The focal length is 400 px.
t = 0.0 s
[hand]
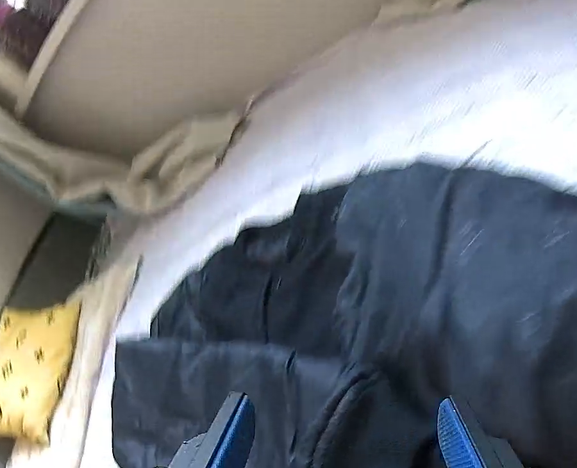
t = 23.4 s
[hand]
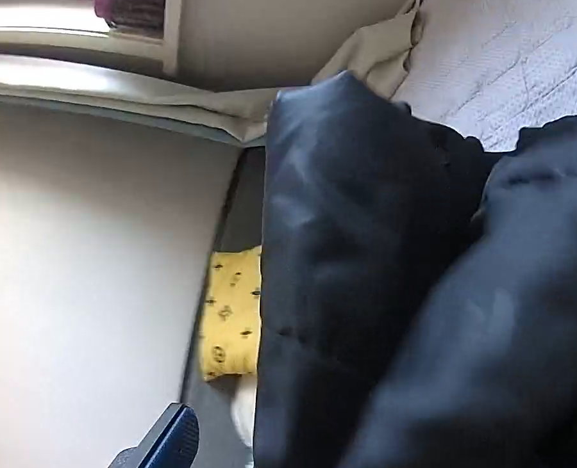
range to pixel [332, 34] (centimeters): 81.5
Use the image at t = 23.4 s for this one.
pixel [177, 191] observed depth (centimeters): 120.9
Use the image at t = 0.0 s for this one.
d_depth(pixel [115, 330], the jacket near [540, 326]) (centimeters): 60.4
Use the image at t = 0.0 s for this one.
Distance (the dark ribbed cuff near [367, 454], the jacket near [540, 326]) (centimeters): 12.5
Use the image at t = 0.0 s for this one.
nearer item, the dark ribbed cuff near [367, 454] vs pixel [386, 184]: dark ribbed cuff near [367, 454]
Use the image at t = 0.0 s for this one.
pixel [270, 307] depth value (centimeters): 39.3
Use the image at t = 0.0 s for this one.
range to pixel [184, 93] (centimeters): 91.1
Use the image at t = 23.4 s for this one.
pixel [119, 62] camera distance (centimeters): 102.9
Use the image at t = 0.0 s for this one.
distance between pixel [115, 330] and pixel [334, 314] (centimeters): 60.3
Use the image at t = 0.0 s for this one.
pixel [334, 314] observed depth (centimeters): 31.7
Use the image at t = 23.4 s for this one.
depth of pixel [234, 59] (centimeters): 94.5
